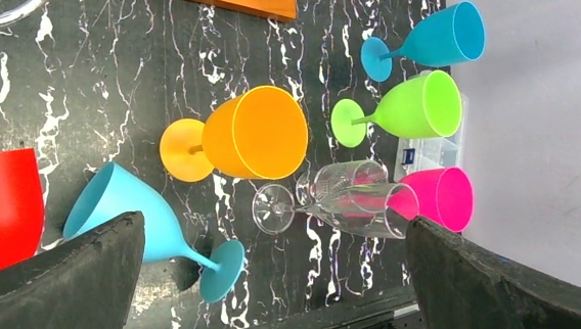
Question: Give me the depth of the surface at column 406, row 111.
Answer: 56.0 cm.

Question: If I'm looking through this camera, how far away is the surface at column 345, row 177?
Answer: 54.5 cm.

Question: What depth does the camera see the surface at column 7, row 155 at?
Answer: 34.3 cm.

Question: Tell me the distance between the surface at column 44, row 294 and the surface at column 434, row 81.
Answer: 54.4 cm.

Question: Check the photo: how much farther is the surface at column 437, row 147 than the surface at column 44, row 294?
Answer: 69.9 cm.

